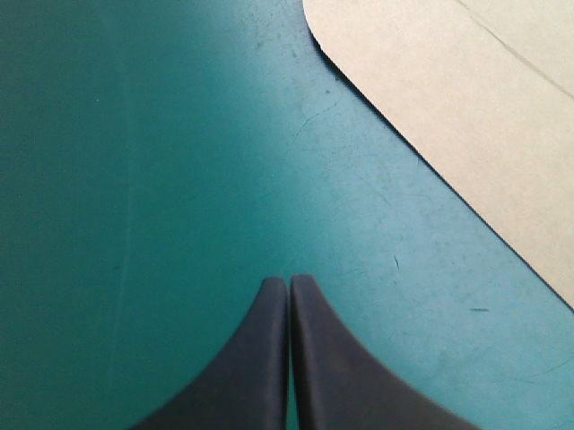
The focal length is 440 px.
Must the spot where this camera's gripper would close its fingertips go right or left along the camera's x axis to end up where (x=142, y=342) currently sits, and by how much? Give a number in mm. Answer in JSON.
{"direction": "left", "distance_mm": 94}

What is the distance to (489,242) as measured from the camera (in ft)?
0.871

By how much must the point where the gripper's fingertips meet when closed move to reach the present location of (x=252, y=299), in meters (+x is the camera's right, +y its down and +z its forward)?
(-0.022, 0.037, 0.166)

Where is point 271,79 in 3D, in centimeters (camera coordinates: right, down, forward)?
(-1.0, -9.2, 35.6)

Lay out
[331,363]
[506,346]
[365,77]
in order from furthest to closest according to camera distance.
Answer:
[365,77]
[506,346]
[331,363]

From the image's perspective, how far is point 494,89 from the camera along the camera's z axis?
11.99 inches

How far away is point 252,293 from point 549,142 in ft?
0.689

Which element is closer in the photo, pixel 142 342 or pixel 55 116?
pixel 142 342

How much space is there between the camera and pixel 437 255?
269mm

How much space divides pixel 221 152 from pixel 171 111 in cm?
6.4

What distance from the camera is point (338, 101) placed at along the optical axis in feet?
1.090

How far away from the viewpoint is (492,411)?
0.758ft

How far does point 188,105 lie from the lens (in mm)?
366

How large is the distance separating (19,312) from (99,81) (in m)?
0.203

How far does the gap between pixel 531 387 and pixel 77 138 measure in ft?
1.209

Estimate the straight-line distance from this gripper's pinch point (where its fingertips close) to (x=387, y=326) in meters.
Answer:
0.159

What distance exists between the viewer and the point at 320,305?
99 mm

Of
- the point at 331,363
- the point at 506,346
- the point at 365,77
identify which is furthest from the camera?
the point at 365,77

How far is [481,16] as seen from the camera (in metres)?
0.331

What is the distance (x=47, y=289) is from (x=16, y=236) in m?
0.060

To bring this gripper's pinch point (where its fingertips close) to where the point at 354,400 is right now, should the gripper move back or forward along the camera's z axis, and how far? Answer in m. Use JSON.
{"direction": "back", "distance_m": 0.056}

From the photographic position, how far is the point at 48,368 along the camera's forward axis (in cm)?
30.1

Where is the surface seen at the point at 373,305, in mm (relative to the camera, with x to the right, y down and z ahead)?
(54, 68, 266)

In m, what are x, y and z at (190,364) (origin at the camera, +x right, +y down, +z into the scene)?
(-0.058, 0.107, 0.279)

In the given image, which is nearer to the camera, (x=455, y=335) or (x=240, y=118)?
(x=455, y=335)

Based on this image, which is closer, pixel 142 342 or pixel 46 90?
pixel 142 342

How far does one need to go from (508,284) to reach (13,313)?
1.090ft
